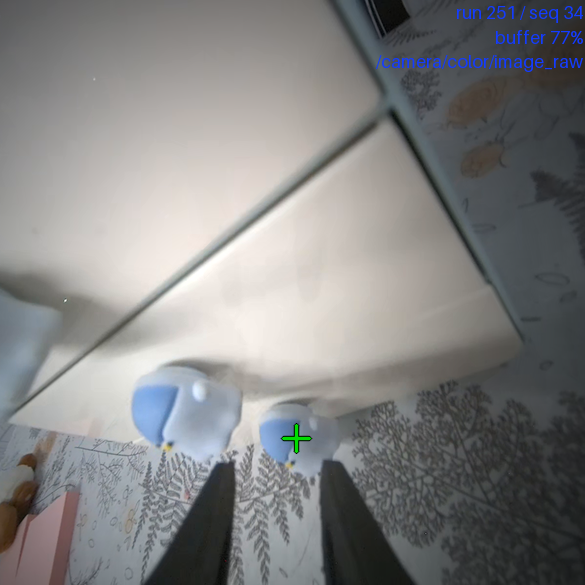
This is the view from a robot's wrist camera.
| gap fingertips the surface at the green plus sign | 1.1 inches |
